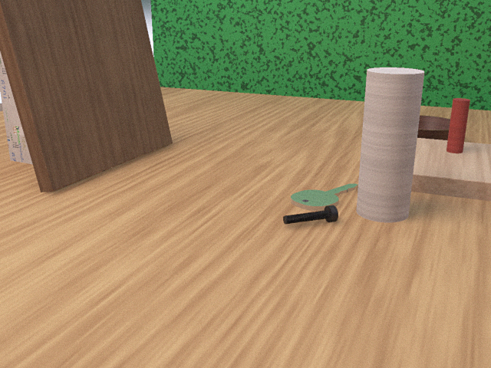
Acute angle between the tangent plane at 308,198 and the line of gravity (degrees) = 88°
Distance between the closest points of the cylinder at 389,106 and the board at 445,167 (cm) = 3 centimetres
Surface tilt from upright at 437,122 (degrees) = 22°
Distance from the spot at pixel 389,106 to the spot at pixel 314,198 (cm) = 8 centimetres
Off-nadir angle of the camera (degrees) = 71°
